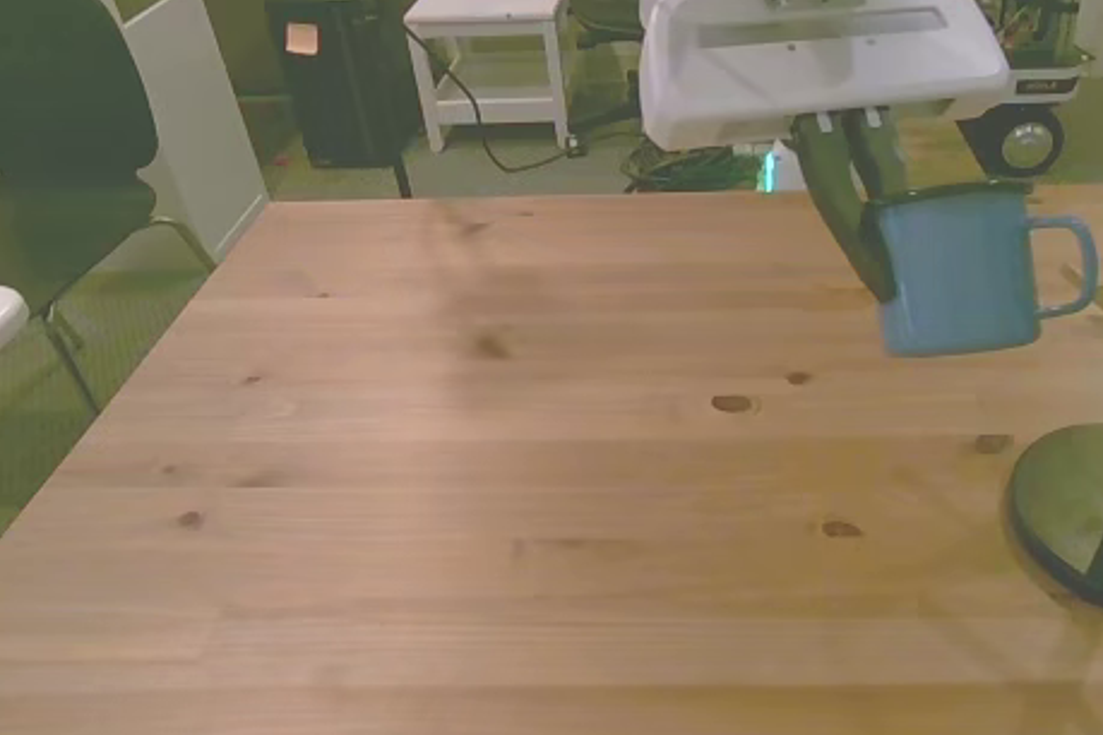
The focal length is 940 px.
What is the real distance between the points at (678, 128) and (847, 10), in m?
0.119
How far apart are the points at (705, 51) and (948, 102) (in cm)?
14.2
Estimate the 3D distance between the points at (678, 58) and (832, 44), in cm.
8.5
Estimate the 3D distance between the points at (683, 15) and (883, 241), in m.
0.154
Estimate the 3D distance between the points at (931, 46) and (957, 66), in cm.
1.8
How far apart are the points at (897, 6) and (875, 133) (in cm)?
8.1
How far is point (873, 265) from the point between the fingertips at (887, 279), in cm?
1.4
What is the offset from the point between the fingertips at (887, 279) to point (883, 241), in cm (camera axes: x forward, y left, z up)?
-0.5, 0.3, 1.9
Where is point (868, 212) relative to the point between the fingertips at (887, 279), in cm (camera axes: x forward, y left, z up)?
-0.1, 1.0, 3.4
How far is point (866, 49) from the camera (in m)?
0.502
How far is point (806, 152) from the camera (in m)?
0.495
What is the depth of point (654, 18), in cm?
47.8
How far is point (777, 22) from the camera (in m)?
0.501
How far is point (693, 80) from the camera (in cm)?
47.5
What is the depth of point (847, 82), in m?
0.491
